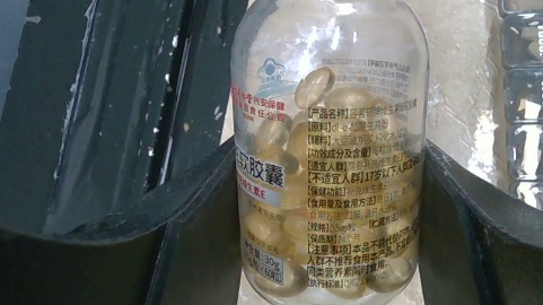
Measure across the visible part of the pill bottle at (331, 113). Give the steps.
True size: about 4.7 cm
Edges: (234, 113), (425, 113)
Size in pixels = 425 - 234 = 191 px
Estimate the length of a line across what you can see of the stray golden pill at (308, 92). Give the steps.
True size: about 1.0 cm
Edges: (297, 104), (331, 70)
Size in pixels = sqrt((331 - 297)^2 + (104 - 70)^2) = 48 px
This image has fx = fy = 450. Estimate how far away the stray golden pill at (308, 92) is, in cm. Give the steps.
Depth = focal length * true size / size in pixels = 450 * 1.0 / 48 = 9.4 cm
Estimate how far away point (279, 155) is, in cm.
9.9
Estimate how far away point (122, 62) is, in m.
0.284
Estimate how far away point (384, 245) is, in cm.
10.7
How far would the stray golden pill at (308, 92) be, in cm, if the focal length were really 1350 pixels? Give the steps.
Depth = focal length * true size / size in pixels = 1350 * 1.0 / 48 = 28.1 cm
